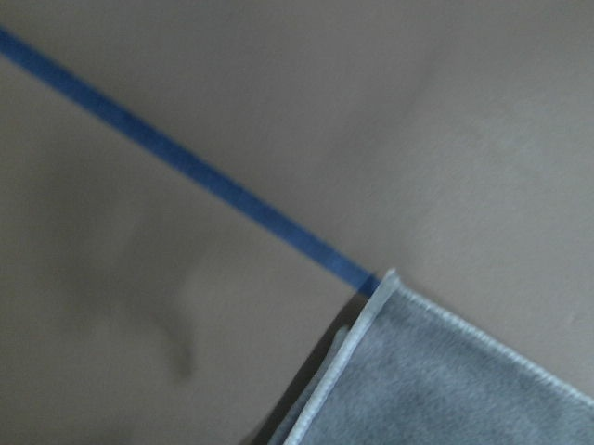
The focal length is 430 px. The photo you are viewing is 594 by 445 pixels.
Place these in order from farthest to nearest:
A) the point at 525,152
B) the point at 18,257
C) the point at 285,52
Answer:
the point at 525,152, the point at 285,52, the point at 18,257

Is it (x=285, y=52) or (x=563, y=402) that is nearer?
(x=285, y=52)

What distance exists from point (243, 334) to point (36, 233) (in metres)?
0.095

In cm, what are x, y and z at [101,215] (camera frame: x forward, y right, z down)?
(18.0, -8.1, -0.4)

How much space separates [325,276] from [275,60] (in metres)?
0.100

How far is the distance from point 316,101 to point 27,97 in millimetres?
121

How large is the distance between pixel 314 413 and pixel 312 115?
133 millimetres

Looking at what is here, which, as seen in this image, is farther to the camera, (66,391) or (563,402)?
(563,402)

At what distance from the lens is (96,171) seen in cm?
18.0

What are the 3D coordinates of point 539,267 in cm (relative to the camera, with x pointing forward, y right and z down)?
(21.5, 12.1, 2.1)

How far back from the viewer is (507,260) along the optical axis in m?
0.212

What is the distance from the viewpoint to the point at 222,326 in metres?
0.187

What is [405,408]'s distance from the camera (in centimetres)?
19.9

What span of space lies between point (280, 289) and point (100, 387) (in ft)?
0.278

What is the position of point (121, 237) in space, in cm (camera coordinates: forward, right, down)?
(18.1, -7.4, 0.5)

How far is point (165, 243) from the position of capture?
0.184m

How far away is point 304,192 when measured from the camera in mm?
195

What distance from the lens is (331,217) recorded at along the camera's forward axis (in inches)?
7.75

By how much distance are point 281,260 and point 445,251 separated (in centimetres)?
7.9

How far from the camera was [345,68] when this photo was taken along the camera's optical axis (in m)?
0.199

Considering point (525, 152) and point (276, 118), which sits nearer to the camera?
point (276, 118)

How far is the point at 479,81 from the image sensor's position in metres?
0.210

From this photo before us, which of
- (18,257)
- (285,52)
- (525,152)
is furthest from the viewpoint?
(525,152)
